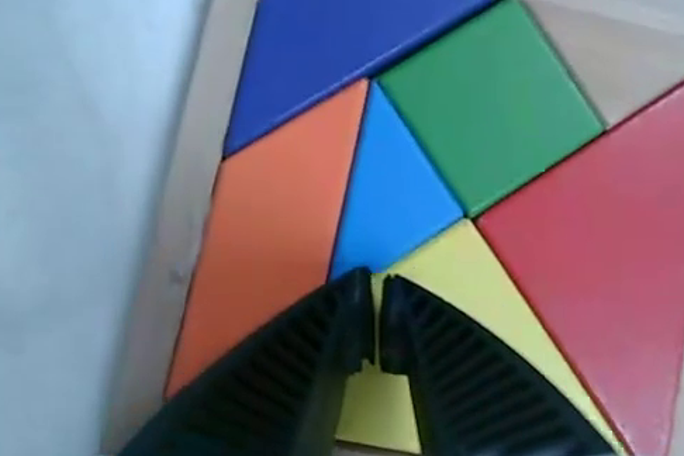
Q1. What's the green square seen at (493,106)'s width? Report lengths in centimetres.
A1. 3.6 cm

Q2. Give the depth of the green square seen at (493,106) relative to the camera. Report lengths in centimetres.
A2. 13.9 cm

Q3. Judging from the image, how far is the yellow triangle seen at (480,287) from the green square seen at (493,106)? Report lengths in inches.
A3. 1.6 in

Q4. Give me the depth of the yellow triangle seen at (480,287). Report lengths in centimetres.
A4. 13.7 cm

